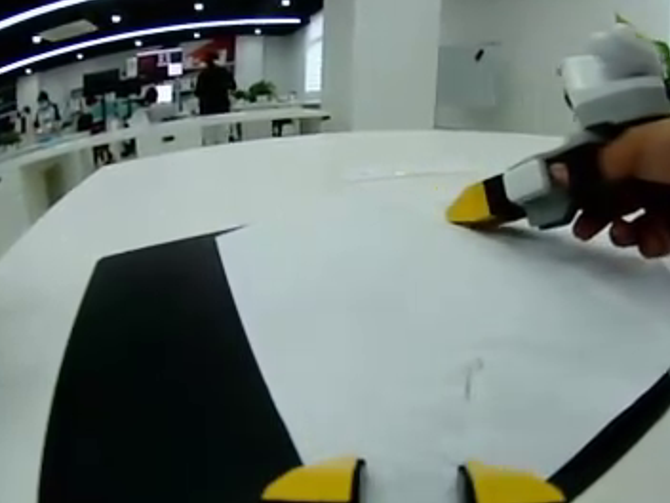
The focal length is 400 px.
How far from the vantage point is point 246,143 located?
97.1cm

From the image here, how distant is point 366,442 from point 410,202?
277 mm

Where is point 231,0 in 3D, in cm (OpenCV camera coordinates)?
(-191.6, -414.3, 560.5)

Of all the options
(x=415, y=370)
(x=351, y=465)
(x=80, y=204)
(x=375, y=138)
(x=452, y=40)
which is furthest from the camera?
(x=452, y=40)

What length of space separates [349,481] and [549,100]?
3241 mm

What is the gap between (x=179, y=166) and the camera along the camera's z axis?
72.3 cm

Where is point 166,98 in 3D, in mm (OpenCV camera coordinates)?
(-2103, -1847, 4320)

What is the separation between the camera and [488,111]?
3.240 m

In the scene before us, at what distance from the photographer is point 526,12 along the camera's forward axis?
2.641m

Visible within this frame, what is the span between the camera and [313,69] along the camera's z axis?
20.376ft

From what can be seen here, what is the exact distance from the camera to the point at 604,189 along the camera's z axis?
0.206 meters

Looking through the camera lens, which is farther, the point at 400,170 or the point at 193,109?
the point at 193,109

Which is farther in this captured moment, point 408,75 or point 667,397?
point 408,75

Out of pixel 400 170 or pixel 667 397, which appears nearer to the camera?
pixel 667 397

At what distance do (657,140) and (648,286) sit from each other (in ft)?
0.318

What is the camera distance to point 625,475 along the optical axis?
0.096m

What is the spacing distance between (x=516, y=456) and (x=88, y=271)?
1.069 ft

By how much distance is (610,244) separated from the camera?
0.863 ft

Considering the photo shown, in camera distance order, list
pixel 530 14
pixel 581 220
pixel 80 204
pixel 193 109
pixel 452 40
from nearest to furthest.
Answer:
pixel 581 220
pixel 80 204
pixel 530 14
pixel 452 40
pixel 193 109

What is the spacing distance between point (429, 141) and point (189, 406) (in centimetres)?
84.8

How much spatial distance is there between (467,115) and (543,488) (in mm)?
3859

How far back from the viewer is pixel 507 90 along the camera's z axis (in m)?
3.007

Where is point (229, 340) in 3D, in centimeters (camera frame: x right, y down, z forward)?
(-5.5, 4.3, 19.5)
